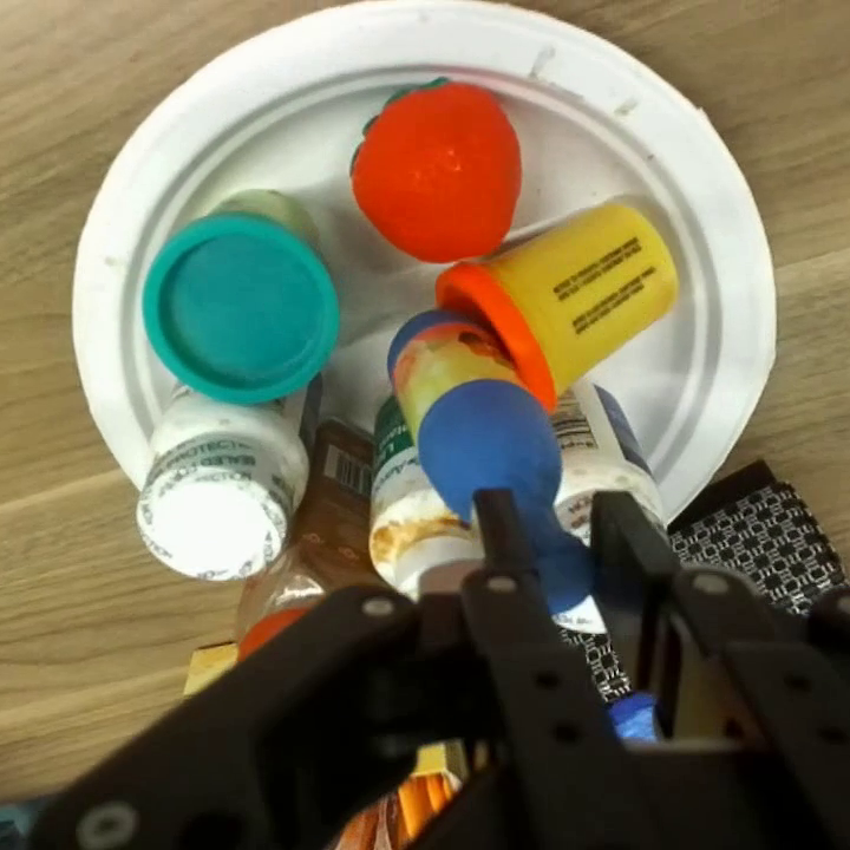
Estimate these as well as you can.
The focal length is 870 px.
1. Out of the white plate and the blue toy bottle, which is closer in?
Comparing the white plate with the blue toy bottle, the nearer to the camera is the blue toy bottle.
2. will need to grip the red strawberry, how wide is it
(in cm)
A grasp on the red strawberry requires a jaw opening of about 4.5cm.
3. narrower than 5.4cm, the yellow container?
yep
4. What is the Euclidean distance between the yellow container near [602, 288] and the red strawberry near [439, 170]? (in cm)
The estimated distance from the red strawberry to the yellow container is 5.3cm.
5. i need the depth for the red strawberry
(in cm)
The camera is separated from the red strawberry by 21.8cm.
